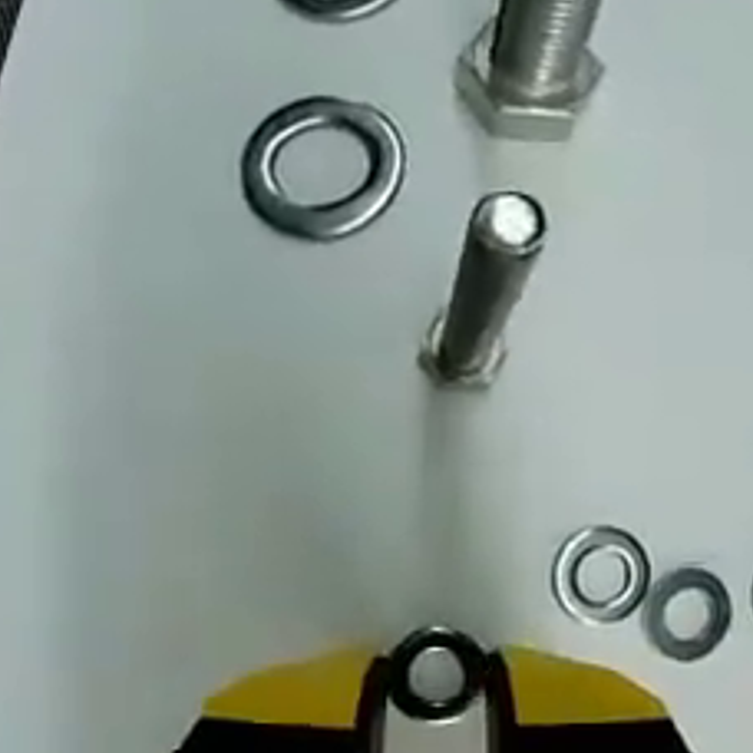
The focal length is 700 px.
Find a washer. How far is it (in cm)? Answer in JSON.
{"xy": [341, 219], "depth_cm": 14.6}
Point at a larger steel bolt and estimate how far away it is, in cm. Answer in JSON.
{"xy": [526, 74], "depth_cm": 13.8}
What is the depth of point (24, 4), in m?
0.166
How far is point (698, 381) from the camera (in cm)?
13.9
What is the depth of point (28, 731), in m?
0.116
